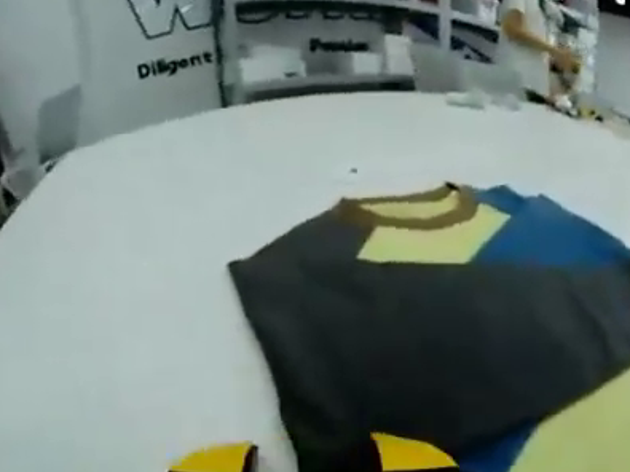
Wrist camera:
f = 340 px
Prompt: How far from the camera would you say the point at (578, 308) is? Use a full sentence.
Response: The estimated depth of the point at (578, 308) from the camera is 17.0 centimetres.

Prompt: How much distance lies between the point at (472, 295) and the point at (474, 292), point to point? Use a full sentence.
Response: Taking depth into account, the point at (472, 295) and the point at (474, 292) are 0.3 centimetres apart.

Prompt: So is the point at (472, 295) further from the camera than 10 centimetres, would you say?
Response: yes

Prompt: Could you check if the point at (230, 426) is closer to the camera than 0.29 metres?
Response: yes

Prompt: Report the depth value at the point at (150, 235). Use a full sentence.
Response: The camera sees the point at (150, 235) at a depth of 27.5 centimetres.

